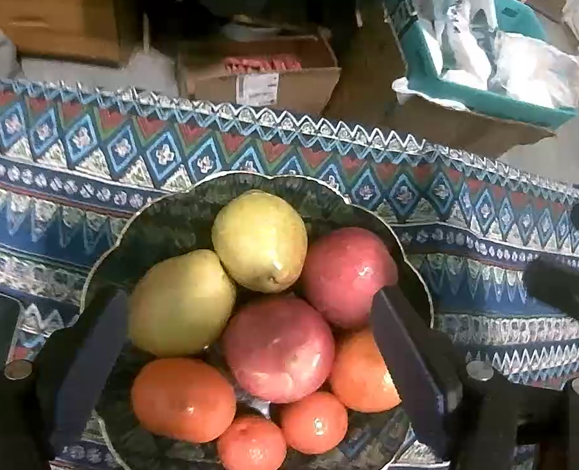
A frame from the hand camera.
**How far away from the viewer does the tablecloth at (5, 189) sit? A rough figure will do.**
26cm

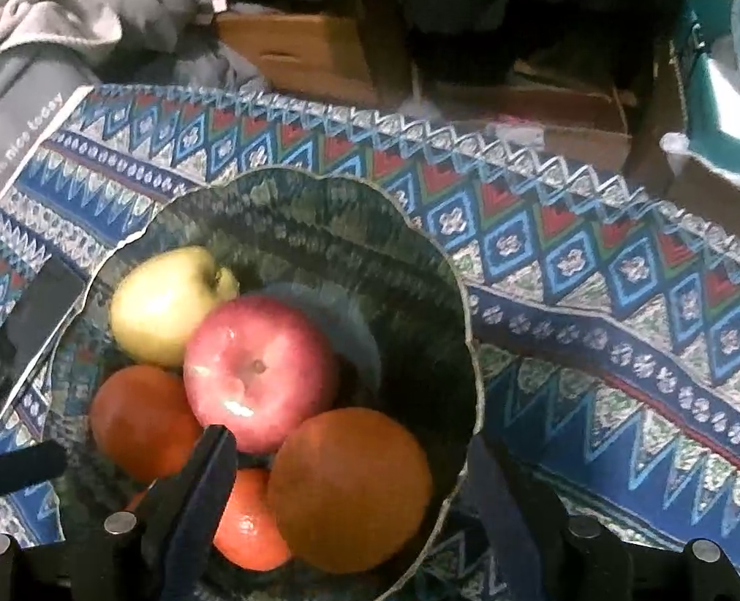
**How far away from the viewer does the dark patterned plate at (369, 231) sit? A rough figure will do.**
25cm

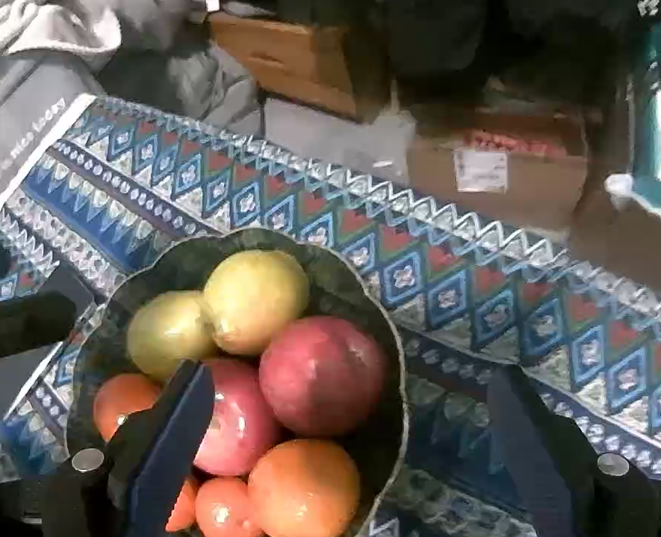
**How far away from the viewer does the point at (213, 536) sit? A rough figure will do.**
24cm

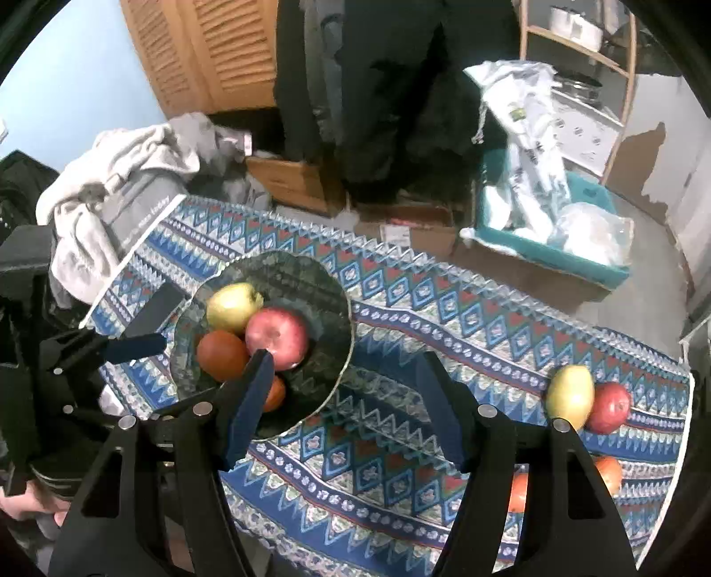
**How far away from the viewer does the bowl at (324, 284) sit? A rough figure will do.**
34cm

